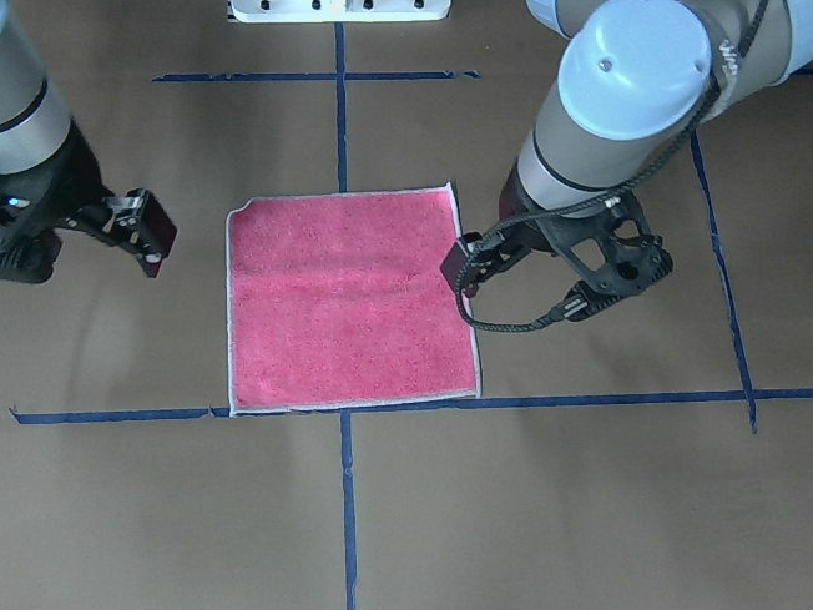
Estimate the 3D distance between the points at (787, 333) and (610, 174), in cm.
44.5
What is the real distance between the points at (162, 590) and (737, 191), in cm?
72.5
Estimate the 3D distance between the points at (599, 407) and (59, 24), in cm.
75.3
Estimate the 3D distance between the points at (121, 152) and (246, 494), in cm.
40.6
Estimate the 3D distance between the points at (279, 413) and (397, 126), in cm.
35.3
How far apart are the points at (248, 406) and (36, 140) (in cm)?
35.4
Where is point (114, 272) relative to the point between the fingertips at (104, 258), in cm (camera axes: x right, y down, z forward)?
-3.9, 0.6, 14.1
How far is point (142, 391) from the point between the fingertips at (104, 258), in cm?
15.4
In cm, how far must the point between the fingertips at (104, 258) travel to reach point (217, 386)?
17.2
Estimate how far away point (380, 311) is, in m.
0.873
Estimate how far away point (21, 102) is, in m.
0.530
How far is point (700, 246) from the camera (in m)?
0.926
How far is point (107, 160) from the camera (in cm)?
93.9
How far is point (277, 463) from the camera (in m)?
0.811
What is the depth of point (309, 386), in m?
0.838
